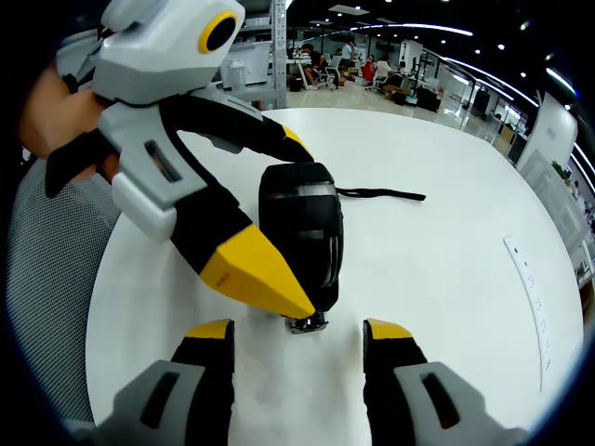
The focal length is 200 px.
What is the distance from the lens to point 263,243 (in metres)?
0.076

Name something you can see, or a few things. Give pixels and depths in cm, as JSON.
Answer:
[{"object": "case", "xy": [302, 231], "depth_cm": 9.5}]

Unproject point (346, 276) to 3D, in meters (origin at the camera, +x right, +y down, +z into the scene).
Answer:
(0.040, 0.040, 0.159)

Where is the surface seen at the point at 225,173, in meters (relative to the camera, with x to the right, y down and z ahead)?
(-0.103, -0.078, 0.253)

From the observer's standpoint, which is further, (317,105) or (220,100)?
(317,105)

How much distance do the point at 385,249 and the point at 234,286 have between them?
150 millimetres

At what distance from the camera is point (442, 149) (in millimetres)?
335

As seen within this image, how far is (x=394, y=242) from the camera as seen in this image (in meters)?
0.179

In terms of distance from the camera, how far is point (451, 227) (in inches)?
7.51

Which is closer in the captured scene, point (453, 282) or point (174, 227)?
point (174, 227)

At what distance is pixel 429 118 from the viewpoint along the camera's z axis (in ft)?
9.167

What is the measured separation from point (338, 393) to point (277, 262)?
0.110m

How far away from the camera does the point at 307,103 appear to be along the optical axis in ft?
8.562

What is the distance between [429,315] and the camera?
0.131 meters

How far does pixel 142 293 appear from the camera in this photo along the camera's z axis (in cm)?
14.1

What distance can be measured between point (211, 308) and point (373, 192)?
20.8 cm

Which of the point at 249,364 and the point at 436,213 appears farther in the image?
the point at 436,213

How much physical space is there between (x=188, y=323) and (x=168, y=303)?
0.030 meters
